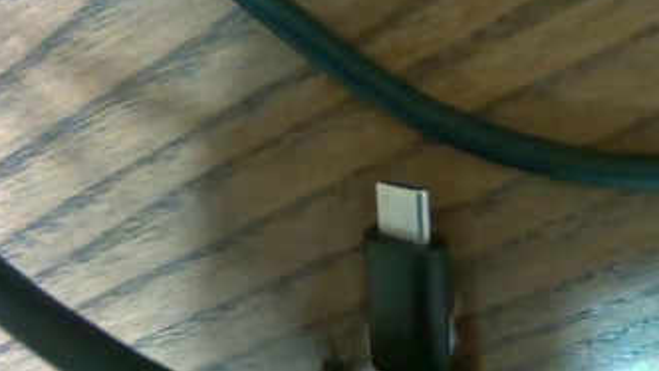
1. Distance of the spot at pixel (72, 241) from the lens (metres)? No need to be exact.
0.10m or so.
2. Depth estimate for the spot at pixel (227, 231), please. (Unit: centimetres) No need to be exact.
The camera is 10cm from the spot at pixel (227, 231).
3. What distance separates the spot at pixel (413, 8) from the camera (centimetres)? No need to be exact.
I'd say 8cm.
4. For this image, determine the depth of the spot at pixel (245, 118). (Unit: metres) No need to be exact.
Around 0.09m.
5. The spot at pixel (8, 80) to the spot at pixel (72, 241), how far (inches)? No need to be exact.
roughly 1in
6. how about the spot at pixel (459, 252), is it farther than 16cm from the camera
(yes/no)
no
